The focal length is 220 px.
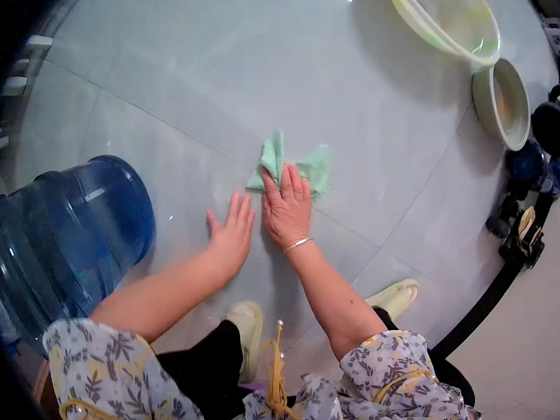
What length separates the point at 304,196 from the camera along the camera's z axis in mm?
406

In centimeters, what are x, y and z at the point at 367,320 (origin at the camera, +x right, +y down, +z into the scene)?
(11.9, 15.5, 25.3)

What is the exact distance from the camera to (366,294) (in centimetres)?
53.2

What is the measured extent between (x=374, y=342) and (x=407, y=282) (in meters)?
0.352

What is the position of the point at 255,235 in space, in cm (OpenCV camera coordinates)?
(-5.1, 5.3, 45.0)

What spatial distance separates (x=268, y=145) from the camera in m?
0.382

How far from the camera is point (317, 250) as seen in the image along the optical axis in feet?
1.278

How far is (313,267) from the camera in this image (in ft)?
1.131

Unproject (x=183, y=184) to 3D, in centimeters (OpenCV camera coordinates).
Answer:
(-19.7, -5.1, 40.6)

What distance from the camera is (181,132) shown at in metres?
0.376

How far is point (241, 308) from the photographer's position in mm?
481

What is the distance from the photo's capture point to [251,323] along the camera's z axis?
0.479 meters

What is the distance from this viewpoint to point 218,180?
0.408 metres
